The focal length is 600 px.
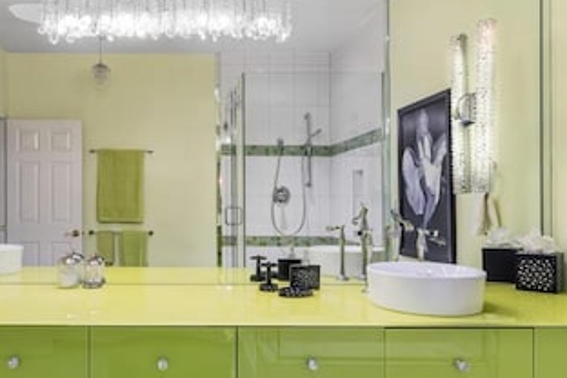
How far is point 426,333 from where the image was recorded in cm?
188

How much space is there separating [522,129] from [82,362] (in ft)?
6.31

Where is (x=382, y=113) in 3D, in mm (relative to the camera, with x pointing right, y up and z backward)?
(371, 294, -2479)

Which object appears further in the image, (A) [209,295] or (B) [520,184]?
(B) [520,184]

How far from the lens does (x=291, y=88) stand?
2363mm

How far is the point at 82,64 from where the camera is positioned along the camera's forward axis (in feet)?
7.37

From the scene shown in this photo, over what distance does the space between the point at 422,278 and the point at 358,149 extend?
658 millimetres

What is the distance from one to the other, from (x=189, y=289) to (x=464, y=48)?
57.4 inches

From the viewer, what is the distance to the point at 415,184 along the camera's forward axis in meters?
2.57

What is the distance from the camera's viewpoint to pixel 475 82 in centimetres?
259

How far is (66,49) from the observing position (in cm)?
223

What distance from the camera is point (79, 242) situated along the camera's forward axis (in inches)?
88.7

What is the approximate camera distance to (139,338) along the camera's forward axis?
1724 millimetres

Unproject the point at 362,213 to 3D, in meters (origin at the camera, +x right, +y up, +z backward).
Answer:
(0.30, -0.10, -2.47)

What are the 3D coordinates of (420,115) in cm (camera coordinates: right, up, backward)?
(53, 29, -255)

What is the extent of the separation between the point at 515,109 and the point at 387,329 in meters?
1.21

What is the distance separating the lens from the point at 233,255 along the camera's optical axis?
236 cm

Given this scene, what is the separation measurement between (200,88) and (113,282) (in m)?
0.84

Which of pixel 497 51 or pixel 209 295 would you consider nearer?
pixel 209 295

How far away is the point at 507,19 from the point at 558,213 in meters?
0.79
